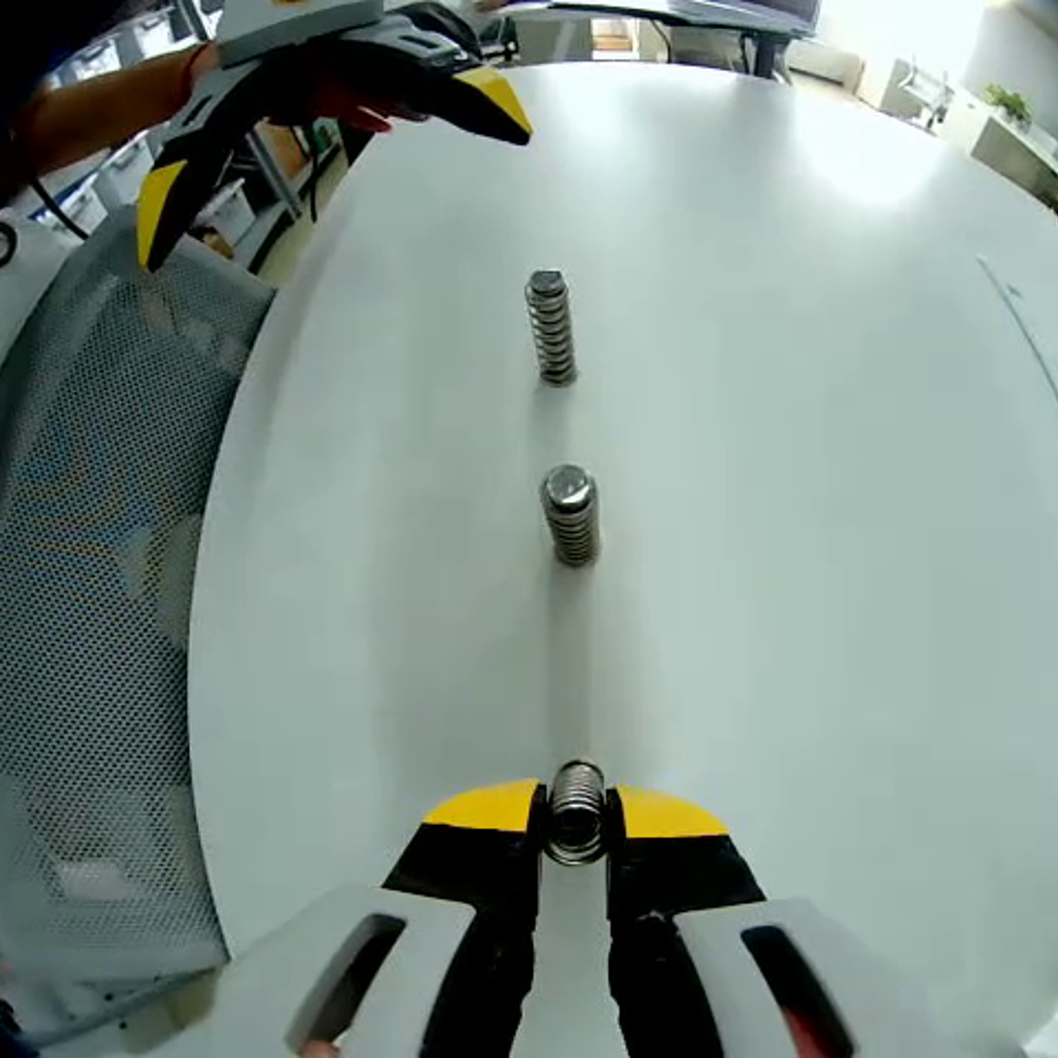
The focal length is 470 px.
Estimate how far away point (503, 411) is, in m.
0.19
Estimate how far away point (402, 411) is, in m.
0.20
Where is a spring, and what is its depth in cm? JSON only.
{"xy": [549, 309], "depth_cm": 14.9}
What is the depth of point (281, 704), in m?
0.17
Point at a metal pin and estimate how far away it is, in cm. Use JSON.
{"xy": [569, 490], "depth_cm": 11.8}
